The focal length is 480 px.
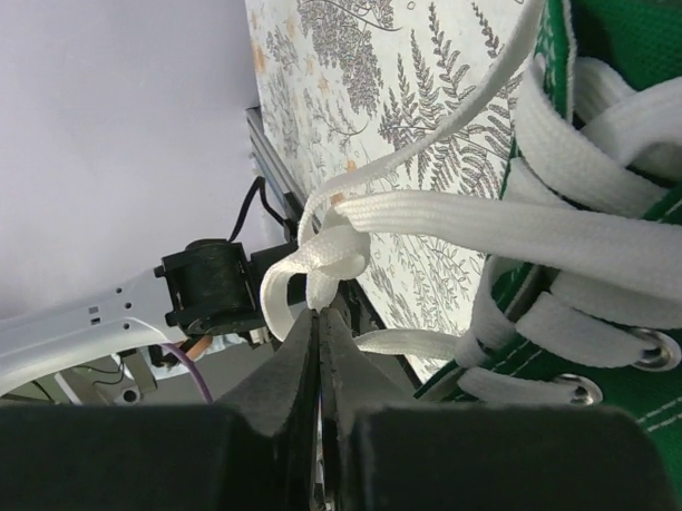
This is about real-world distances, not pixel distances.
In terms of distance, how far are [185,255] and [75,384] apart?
0.353 metres

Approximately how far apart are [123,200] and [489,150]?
63.8cm

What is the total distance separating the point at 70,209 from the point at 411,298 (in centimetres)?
57.8

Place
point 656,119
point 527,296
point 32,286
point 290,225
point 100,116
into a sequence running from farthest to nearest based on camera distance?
point 32,286
point 100,116
point 290,225
point 527,296
point 656,119

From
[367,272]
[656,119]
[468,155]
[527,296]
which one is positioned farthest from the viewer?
[367,272]

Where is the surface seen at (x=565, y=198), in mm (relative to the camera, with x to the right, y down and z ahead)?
(39, -10, 84)

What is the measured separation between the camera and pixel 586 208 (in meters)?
0.082

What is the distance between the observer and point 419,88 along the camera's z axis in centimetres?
21.9

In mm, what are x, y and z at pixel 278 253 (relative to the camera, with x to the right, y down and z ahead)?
(-62, -2, 469)

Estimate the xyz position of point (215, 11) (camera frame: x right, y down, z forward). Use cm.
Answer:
(-15.7, -30.4, 59.1)

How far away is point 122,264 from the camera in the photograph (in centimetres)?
75.8

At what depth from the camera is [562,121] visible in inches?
3.09

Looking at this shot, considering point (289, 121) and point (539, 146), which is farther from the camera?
point (289, 121)

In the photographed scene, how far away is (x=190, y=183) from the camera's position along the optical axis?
724mm

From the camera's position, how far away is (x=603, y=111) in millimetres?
77

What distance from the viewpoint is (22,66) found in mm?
545

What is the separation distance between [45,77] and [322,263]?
0.591 metres

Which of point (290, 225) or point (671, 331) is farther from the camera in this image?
point (290, 225)

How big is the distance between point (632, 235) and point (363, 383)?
48 millimetres

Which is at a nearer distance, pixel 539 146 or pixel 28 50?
pixel 539 146

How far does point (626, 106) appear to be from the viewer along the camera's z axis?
0.072 metres

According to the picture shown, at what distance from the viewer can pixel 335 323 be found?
125 mm

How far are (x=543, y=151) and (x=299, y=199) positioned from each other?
446mm
